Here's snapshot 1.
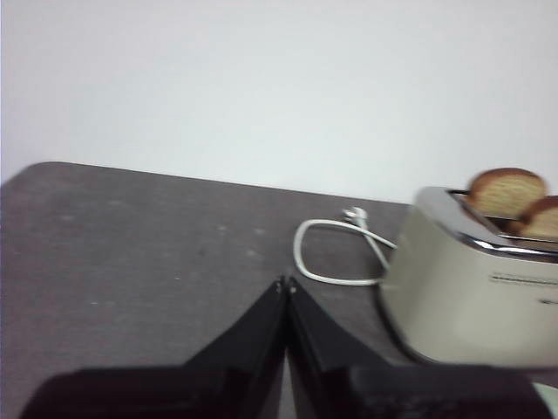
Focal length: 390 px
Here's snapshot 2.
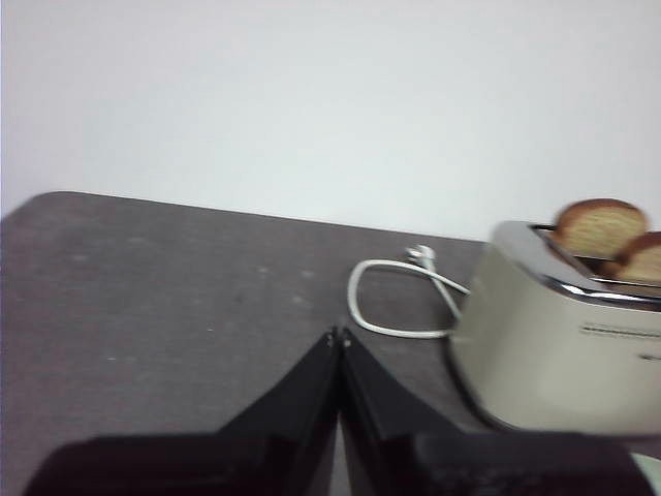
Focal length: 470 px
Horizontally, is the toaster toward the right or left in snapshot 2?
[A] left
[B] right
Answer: B
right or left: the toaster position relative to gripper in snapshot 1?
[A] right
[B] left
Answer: A
